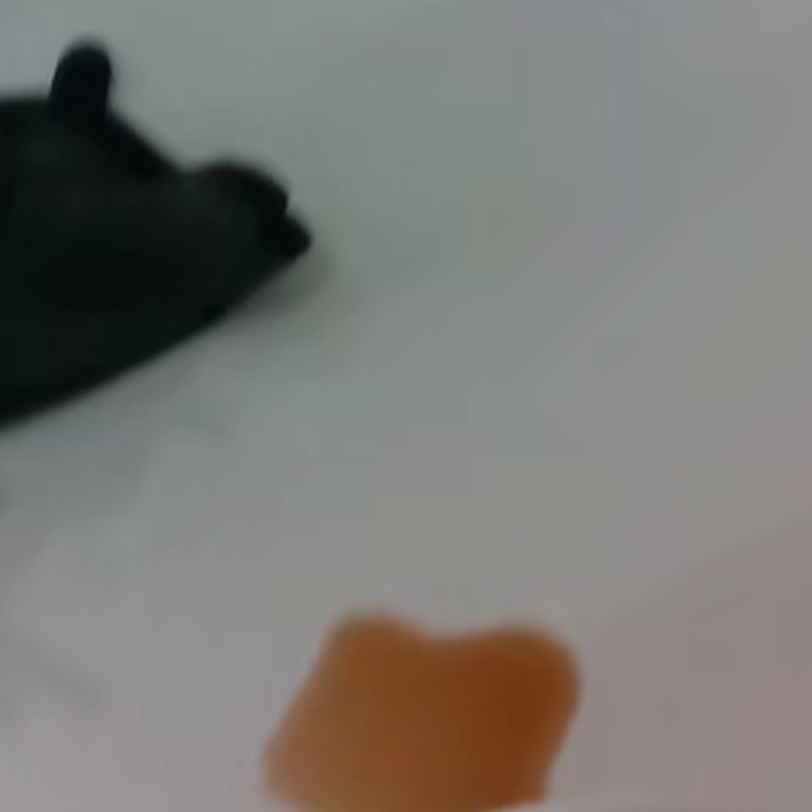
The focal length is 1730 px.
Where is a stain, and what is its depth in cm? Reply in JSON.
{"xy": [417, 730], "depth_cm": 32.7}
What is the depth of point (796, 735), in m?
0.311
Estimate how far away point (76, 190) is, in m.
0.414
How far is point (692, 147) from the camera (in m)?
0.417
